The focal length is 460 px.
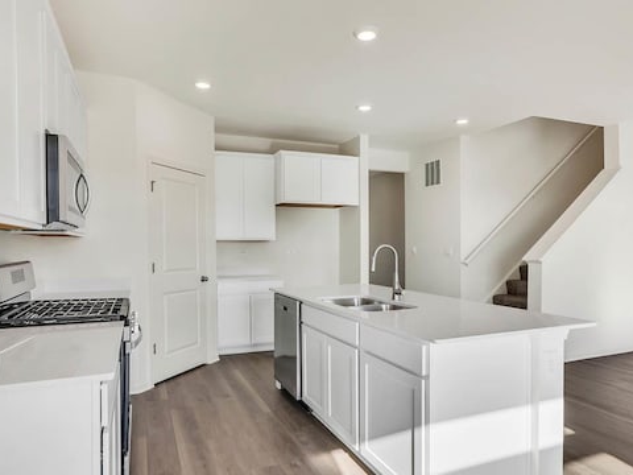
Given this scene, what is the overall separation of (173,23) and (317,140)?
10.7 feet

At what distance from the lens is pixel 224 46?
10.3ft

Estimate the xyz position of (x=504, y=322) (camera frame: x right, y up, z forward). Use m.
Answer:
(0.93, -0.42, 2.29)

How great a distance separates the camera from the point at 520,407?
2184mm

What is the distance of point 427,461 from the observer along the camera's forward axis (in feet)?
6.63

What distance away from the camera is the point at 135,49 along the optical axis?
126 inches

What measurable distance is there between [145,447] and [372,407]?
1467mm

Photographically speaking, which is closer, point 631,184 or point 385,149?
point 631,184

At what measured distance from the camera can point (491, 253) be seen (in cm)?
603

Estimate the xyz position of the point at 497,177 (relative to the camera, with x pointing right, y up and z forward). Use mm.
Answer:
(2364, 782, 6023)

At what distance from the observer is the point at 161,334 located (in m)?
4.14

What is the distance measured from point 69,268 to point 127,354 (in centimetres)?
179

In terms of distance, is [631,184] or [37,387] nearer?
[37,387]

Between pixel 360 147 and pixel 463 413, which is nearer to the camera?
pixel 463 413

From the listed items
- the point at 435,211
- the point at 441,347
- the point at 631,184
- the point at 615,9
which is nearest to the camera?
the point at 441,347

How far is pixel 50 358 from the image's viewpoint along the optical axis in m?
1.56

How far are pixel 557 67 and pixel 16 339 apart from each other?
3.78 m

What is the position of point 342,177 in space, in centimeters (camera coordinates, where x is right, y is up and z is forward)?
(31, 72, 557)

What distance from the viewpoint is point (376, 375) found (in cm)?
239

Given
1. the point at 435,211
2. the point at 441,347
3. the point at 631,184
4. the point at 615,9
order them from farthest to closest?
the point at 435,211
the point at 631,184
the point at 615,9
the point at 441,347

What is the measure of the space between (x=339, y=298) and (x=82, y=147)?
6.72 ft

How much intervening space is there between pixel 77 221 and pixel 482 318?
83.9 inches

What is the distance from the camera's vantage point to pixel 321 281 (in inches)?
241
